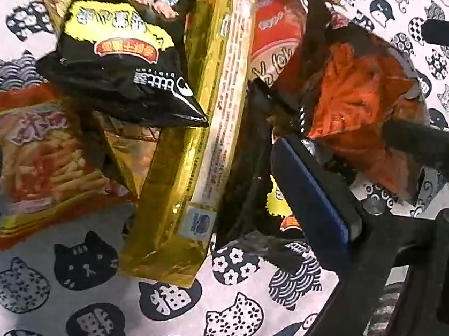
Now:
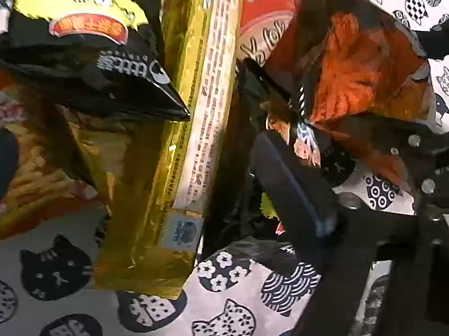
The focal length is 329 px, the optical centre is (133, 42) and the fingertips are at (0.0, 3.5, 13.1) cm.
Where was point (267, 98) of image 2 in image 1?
[273, 113]
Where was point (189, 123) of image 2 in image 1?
[207, 131]
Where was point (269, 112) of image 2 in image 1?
[275, 126]
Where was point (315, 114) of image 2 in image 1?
[313, 131]
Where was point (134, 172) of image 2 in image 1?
[159, 173]
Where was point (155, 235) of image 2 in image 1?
[175, 225]
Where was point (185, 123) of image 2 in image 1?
[204, 130]
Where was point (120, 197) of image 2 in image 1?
[146, 195]
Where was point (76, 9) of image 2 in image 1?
[116, 33]
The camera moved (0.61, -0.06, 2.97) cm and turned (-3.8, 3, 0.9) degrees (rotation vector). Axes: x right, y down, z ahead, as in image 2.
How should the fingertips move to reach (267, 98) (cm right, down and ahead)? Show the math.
In image 1: (273, 113)
Lens distortion: too large to triangulate
Depth ≈ 16.5 cm
Right of the camera ≈ 7.2 cm
Down from the camera ≈ 3.0 cm
Offset = (right, down, depth) - fingertips = (7.2, 3.0, 16.5) - (0.0, 3.5, 13.1) = (7.2, -0.5, 3.4) cm
Between the fingers? no
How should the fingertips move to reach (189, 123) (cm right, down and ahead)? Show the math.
In image 1: (207, 131)
Lens distortion: too large to triangulate
Depth ≈ 14.0 cm
Right of the camera ≈ 2.5 cm
Down from the camera ≈ 3.6 cm
Offset = (right, down, depth) - fingertips = (2.5, 3.6, 14.0) - (0.0, 3.5, 13.1) = (2.5, 0.1, 0.9) cm
Between the fingers? maybe
